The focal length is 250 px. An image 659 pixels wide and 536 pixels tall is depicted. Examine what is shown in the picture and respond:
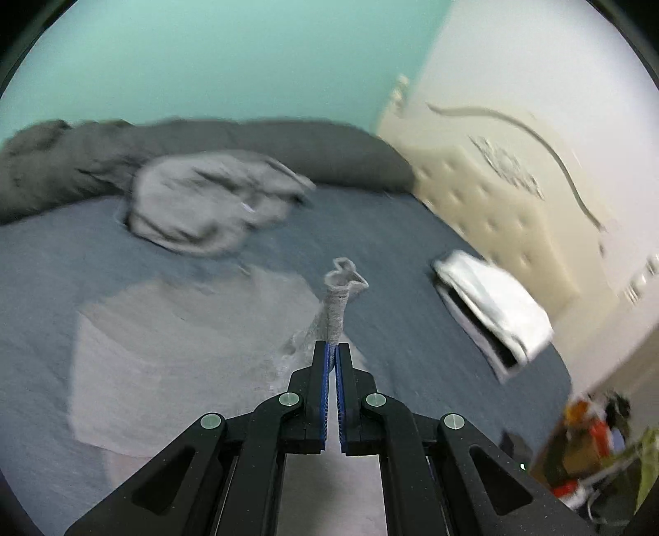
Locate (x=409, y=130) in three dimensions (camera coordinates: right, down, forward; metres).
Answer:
(0.381, -0.730, 1.031)

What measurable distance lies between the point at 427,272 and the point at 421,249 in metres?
0.12

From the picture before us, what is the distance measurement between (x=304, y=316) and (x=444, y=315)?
1.270ft

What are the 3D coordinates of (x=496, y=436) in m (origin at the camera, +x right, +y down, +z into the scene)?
(0.356, 0.331, 0.382)

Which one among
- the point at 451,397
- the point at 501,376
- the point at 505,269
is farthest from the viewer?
the point at 505,269

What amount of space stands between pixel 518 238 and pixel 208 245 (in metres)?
0.99

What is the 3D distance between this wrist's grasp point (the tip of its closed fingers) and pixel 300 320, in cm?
33.8

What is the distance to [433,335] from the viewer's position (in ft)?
1.85

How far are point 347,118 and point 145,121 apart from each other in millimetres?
957

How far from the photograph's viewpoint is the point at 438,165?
37.53 inches

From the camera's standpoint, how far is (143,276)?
15.93 inches

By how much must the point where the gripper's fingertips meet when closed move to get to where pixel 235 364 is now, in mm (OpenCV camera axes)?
(-147, 93, 229)

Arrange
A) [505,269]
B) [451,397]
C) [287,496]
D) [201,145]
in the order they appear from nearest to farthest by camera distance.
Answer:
[287,496]
[451,397]
[201,145]
[505,269]

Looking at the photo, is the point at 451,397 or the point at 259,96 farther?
the point at 259,96

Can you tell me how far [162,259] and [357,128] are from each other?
41.07 inches

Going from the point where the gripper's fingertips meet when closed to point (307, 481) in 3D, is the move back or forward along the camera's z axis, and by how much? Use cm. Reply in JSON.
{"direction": "forward", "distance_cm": 14.0}

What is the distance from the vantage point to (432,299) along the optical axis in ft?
2.17

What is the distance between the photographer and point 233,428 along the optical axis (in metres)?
0.06

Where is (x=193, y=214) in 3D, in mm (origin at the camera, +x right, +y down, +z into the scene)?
(-303, -150, 492)

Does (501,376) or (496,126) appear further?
(496,126)

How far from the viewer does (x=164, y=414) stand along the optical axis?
263 millimetres

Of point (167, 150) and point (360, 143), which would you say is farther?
point (360, 143)

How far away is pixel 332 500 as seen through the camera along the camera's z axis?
25.6cm

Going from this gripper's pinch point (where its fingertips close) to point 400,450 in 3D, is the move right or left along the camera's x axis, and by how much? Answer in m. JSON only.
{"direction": "right", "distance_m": 0.018}

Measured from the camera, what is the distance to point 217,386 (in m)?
0.33

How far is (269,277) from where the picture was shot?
50.1 cm

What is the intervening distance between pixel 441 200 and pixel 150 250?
1.06 m
